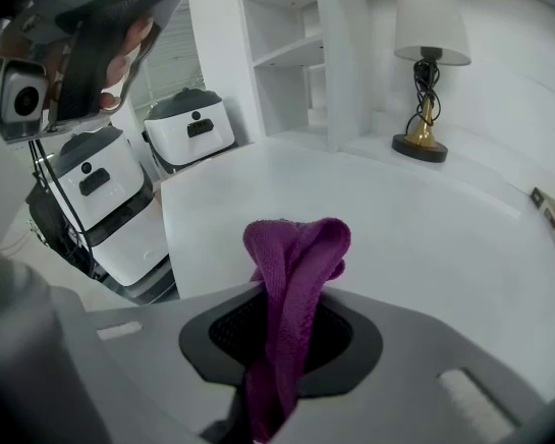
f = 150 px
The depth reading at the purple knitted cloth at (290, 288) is 3.3 inches.
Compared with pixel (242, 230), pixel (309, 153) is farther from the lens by 6.1 inches.
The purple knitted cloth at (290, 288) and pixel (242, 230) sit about 4.7 inches from each other.
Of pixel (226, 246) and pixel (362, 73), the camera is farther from pixel (362, 73).
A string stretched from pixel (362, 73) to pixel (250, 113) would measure 32.0 inches.
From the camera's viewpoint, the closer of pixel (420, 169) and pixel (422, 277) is pixel (422, 277).
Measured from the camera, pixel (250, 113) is 34.3 inches away.
